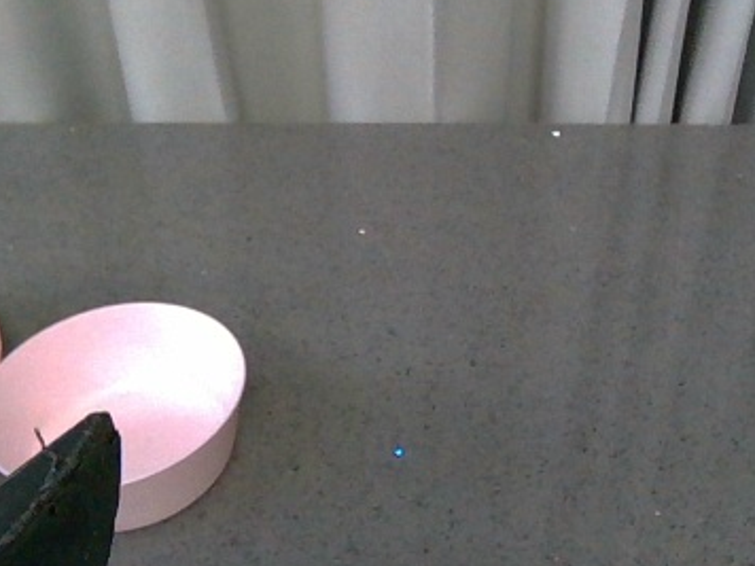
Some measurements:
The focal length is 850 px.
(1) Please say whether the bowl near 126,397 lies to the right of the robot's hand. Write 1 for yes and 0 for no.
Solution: 0
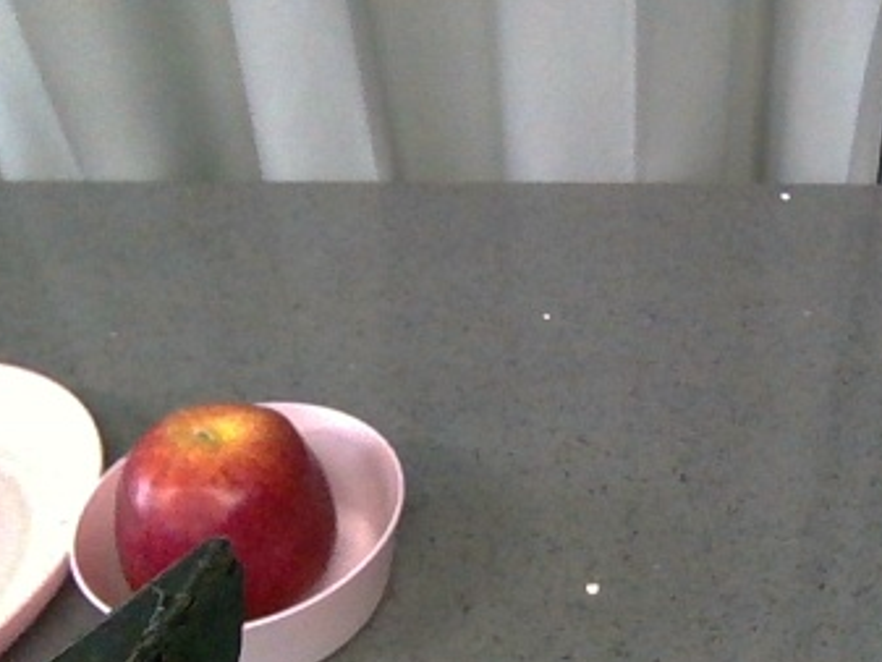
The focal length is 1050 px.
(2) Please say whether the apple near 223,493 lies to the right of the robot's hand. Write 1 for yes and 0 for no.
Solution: 0
